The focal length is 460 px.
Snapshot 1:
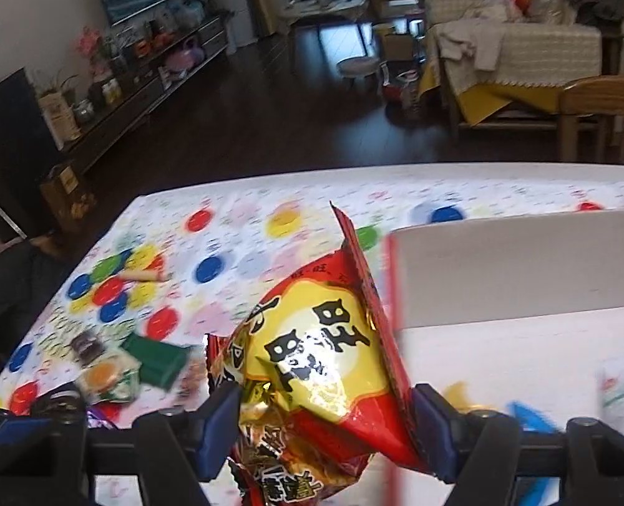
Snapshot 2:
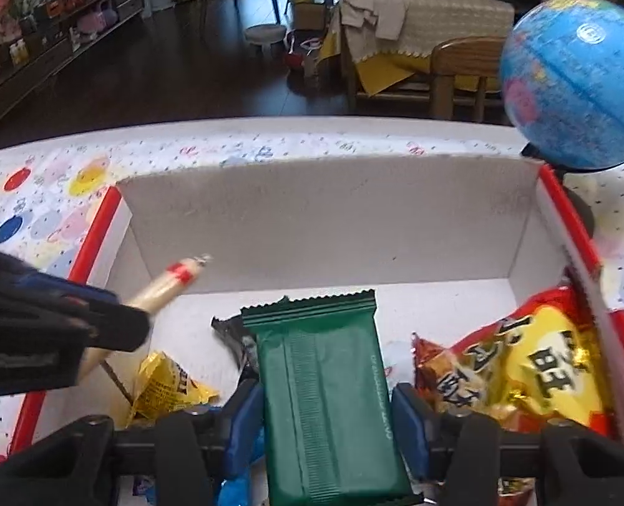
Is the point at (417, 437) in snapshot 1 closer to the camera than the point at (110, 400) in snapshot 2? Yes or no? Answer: yes
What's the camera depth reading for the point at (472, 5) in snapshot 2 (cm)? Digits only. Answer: 156.9
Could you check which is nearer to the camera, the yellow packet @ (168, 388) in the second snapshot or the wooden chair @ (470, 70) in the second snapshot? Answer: yellow packet
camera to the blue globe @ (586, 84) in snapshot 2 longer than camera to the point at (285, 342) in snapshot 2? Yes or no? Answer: yes
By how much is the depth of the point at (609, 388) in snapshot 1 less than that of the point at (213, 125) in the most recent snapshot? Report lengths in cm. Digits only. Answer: 25.8
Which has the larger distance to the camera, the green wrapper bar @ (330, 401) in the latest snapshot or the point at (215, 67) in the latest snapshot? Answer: point at (215, 67) in the latest snapshot
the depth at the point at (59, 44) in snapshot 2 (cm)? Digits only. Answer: 268.7
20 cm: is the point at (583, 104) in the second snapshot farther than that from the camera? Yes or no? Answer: yes
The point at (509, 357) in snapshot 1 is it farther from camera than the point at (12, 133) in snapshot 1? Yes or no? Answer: no
